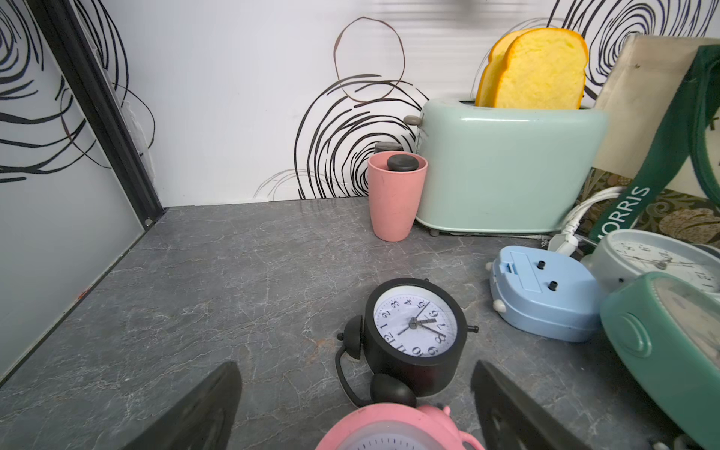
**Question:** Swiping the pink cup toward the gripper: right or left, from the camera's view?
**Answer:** Left

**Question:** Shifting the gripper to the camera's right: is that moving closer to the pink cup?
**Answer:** Yes

